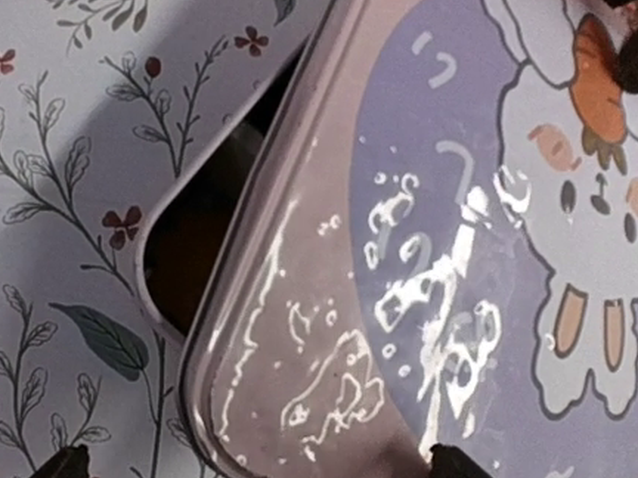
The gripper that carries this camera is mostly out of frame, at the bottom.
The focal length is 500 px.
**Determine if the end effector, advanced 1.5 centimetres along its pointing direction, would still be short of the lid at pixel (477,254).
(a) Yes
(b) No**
(a) Yes

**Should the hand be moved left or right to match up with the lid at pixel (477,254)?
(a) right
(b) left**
(a) right

